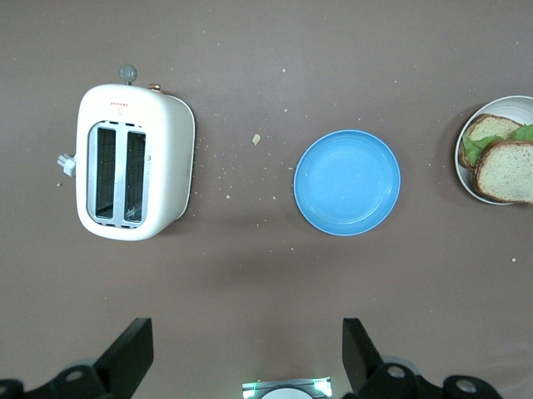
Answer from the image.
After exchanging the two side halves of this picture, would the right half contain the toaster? yes
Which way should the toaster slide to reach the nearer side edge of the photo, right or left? left
